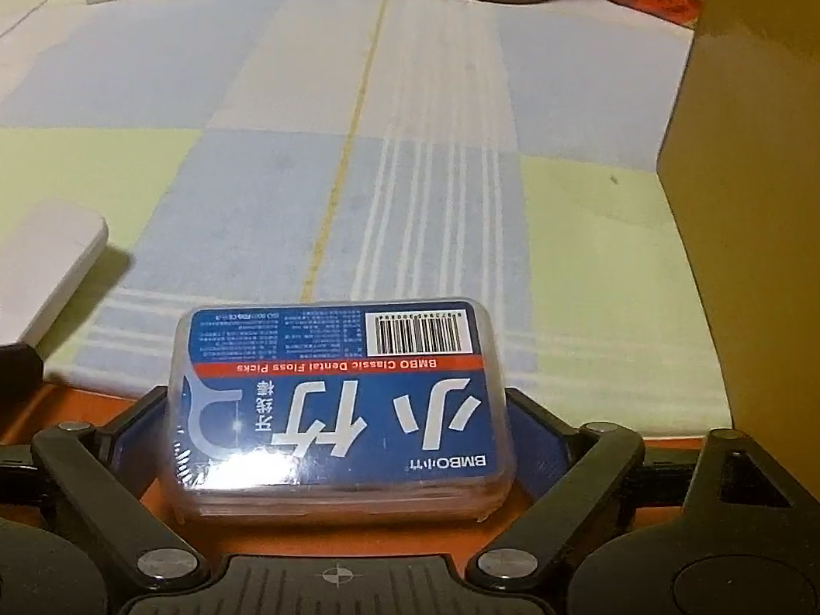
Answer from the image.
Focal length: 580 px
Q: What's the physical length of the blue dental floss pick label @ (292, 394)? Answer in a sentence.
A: In the real world, the longest dimension of the blue dental floss pick label @ (292, 394) is about 2.7 inches.
